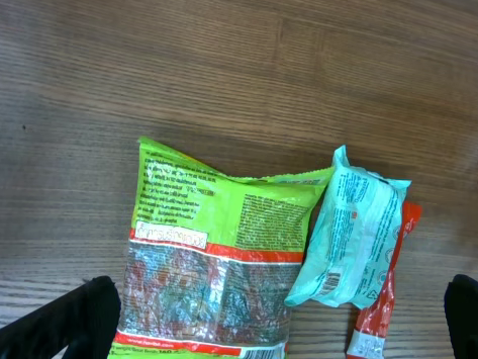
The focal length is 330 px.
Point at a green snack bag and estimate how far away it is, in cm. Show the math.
Location: (218, 228)
Endpoints: (129, 248), (296, 275)
Size in the image = √((296 − 129)² + (275 − 248)²) = 169 px
True size ≈ 12.1 cm
Distance from the camera = focal length × true size / size in the image = 330 × 12.1 / 169 = 23.6 cm
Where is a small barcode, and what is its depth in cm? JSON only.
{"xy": [330, 282], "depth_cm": 24.5}
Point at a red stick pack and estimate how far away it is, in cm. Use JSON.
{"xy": [374, 319], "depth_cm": 28.3}
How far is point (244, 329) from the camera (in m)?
0.239
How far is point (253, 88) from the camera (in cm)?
26.1
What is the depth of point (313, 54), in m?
0.273
